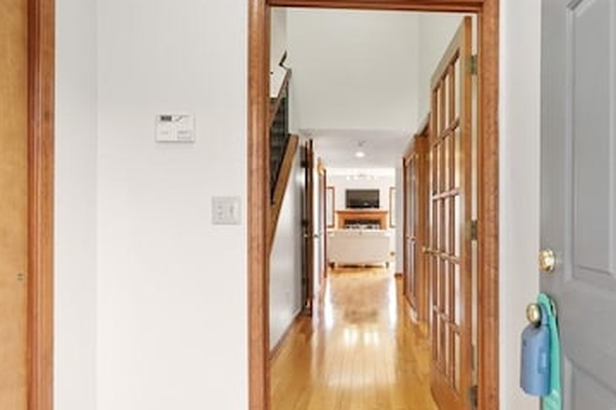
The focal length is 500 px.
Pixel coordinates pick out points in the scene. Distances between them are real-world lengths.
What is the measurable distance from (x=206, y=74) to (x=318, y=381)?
2.08m

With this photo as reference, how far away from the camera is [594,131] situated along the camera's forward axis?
784mm

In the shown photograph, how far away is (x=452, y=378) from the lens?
2.32 meters

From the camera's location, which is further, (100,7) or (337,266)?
(337,266)

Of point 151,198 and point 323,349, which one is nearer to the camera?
point 151,198

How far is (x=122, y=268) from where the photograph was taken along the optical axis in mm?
2031

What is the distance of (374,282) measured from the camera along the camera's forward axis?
8.53m

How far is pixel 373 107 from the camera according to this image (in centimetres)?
509

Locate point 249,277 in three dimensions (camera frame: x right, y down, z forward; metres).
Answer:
(-0.21, 0.28, 1.97)

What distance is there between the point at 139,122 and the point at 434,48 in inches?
87.1

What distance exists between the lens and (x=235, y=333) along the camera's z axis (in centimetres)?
197

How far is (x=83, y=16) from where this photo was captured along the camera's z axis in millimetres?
1968

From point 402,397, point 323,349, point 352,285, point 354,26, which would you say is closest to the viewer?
point 402,397

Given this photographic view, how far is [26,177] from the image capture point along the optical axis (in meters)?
1.73

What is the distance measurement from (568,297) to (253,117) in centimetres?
139

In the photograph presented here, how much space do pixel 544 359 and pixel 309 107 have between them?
447 centimetres

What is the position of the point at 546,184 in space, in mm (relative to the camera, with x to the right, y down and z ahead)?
(500, -43, 978)

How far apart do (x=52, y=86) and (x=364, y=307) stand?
4.66 m

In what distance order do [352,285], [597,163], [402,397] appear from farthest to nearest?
[352,285] > [402,397] > [597,163]

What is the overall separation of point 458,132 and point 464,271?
0.65 meters

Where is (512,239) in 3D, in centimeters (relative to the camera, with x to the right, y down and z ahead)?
(79, 13, 182)

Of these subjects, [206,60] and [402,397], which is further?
[402,397]

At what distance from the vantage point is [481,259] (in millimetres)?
1921
